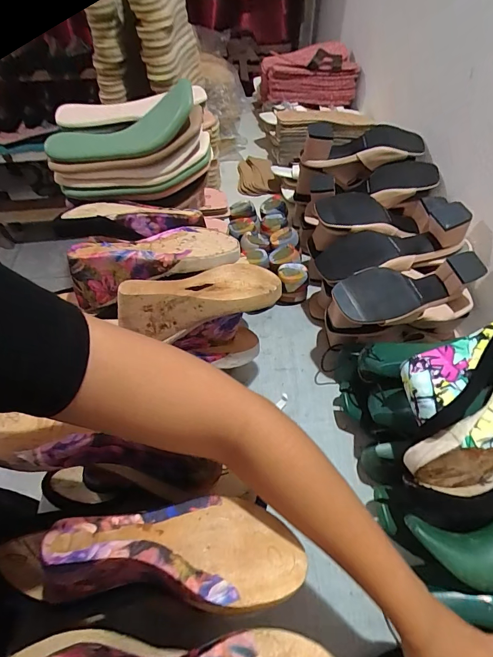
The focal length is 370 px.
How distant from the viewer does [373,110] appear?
999 mm

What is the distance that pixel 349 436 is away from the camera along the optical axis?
1.851 ft

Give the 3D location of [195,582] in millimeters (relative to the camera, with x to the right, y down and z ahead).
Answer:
(-38, 189, 272)

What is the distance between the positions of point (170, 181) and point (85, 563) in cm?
50.4

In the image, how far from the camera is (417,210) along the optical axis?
0.705m

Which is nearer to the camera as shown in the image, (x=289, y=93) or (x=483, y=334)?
(x=483, y=334)

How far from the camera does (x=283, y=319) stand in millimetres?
713

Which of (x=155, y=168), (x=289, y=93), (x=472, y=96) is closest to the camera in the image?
(x=155, y=168)

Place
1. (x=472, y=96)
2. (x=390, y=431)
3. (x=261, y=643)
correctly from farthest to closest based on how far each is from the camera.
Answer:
(x=472, y=96) > (x=390, y=431) > (x=261, y=643)

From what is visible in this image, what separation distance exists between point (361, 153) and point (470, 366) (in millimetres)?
480

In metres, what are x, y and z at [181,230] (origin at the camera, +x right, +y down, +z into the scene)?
(-0.092, -0.139, 0.521)

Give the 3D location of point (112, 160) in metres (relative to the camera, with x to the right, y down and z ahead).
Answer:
(-0.203, -0.254, 0.552)

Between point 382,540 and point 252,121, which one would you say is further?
point 252,121

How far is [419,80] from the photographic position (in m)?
0.891

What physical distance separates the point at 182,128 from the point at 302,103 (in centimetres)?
70.9

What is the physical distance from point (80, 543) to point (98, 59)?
79.3 cm

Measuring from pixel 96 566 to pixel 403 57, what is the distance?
111.0 cm

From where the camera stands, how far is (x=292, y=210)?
94.0 cm

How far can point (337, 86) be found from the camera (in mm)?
1068

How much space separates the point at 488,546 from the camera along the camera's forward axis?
379 millimetres

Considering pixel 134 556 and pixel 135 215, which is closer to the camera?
pixel 134 556

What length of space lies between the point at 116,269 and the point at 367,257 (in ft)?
1.283

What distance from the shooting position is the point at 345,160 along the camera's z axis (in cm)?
71.8
